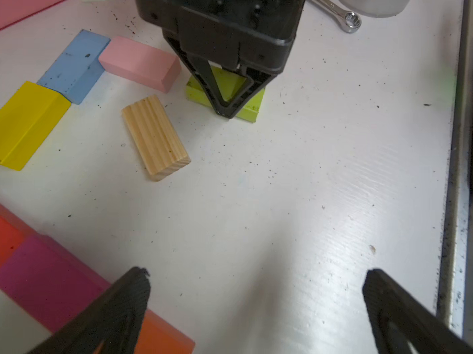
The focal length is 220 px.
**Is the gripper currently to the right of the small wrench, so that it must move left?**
no

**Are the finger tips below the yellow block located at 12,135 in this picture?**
yes

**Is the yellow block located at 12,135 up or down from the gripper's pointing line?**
up

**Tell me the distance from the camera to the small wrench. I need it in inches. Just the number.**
9.4

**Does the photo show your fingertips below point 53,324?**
no

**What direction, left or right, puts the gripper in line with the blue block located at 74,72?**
left

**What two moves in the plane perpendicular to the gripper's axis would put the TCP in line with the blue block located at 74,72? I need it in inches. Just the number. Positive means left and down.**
5.8, -2.4

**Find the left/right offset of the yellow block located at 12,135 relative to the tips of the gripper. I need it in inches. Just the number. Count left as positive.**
6.8

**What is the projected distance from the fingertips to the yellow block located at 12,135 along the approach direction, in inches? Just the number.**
3.3

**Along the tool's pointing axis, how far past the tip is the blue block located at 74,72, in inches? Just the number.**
5.0

